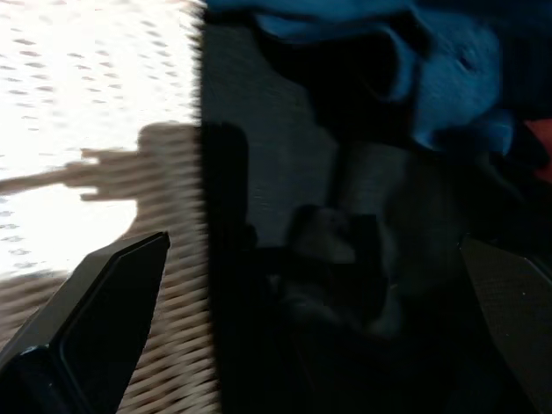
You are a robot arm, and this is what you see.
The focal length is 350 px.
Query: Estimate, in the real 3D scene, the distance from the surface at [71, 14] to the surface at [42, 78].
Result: about 0.027 meters
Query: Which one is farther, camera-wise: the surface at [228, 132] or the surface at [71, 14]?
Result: the surface at [228, 132]
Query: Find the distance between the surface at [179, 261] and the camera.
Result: about 0.153 meters
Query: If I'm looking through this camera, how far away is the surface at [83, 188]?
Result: about 0.134 meters
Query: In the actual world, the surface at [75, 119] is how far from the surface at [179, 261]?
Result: about 0.072 meters
